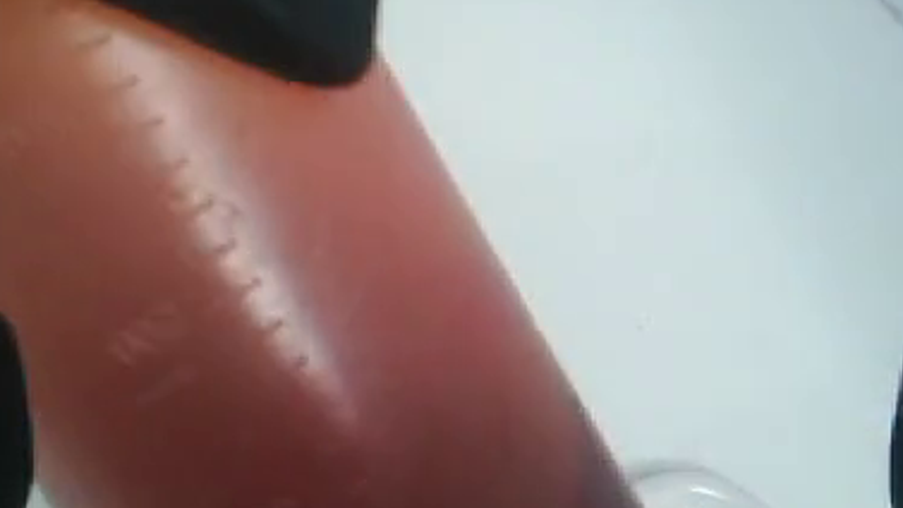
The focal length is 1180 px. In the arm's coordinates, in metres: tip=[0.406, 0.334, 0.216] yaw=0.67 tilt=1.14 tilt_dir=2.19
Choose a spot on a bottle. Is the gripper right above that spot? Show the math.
Bottle: at (324, 458)
Going straight down, the gripper lands at: (456, 461)
Offset right in the image: about -0.013 m
Offset up in the image: about -0.005 m
Image right, in the arm's axes = (cos(yaw), sin(yaw)) = (cos(0.67), sin(0.67)) = (0.784, 0.621)
Image up, in the arm's axes = (-sin(yaw), cos(yaw)) = (-0.621, 0.784)
Move = offset right * image right + offset up * image up = -0.013 * (0.784, 0.621) + (-0.005) * (-0.621, 0.784) = (-0.007, -0.012) m
New position = tip + move = (0.406, 0.334) + (-0.007, -0.012) = (0.399, 0.322) m
Distance to move = sqrt((-0.007)^2 + (-0.012)^2) = 0.014 m
Lined up (within 0.02 m)? 0.014 < 0.02, so yes
